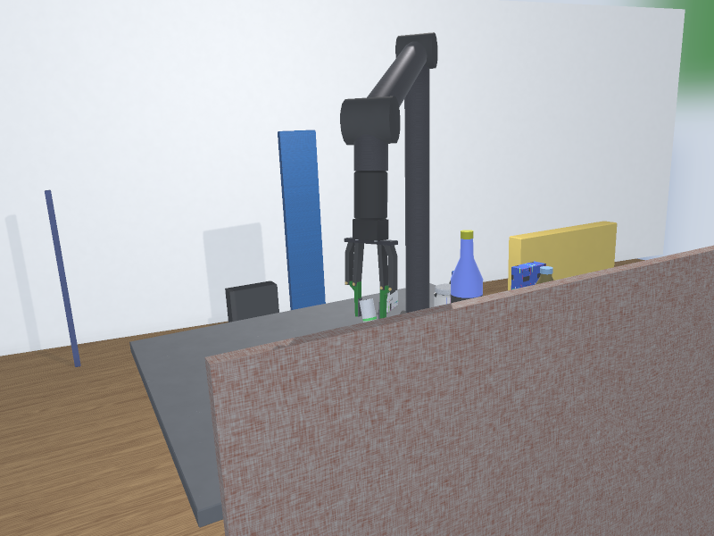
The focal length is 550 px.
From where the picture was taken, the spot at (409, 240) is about 113.5 centimetres away.
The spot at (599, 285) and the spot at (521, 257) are 174.1 centimetres apart.
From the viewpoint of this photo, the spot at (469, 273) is 128.0 centimetres away.
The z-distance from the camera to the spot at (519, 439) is 73.7 centimetres.
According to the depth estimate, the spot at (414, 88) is 107.6 centimetres from the camera.
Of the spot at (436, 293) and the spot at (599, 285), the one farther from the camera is the spot at (436, 293).
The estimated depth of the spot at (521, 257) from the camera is 244.9 centimetres.
